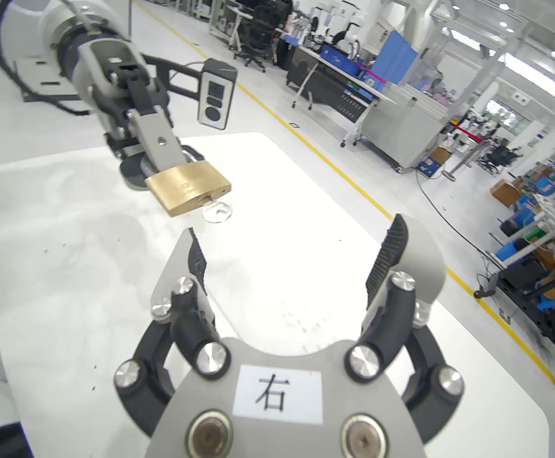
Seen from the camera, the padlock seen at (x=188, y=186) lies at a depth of 5.5 in.
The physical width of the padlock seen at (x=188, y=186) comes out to 1.9 in.
